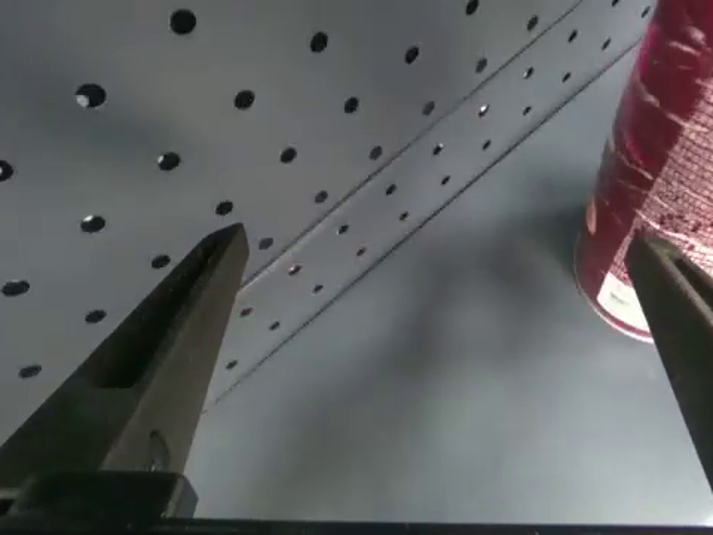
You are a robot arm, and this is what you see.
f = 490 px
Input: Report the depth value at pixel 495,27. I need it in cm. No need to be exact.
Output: 17
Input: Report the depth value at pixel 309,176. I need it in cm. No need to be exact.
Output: 16
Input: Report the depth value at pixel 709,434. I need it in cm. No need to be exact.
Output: 9
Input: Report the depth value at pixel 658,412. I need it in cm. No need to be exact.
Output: 17
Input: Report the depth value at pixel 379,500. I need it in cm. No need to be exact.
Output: 18
